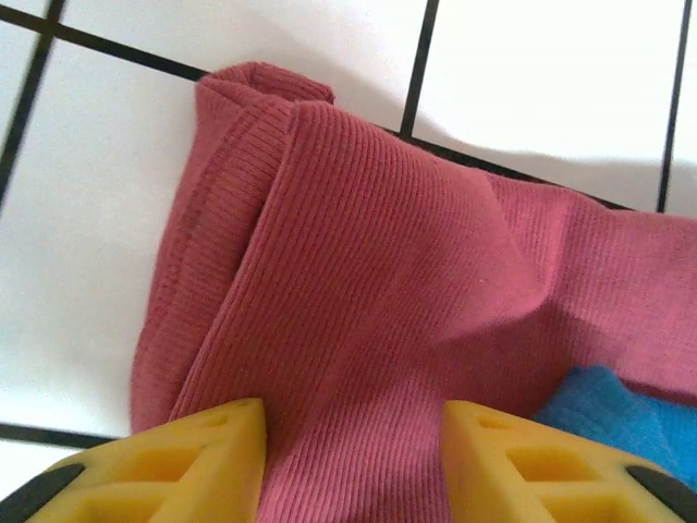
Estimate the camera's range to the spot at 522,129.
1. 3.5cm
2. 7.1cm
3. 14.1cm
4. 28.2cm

3. 14.1cm

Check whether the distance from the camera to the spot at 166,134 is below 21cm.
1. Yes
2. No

1. Yes

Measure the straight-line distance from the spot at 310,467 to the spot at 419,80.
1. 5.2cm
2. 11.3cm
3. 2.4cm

2. 11.3cm

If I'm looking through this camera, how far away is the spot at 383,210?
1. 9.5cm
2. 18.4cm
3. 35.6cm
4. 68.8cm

1. 9.5cm

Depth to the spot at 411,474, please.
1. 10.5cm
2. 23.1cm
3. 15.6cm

1. 10.5cm

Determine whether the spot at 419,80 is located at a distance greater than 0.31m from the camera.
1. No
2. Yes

1. No

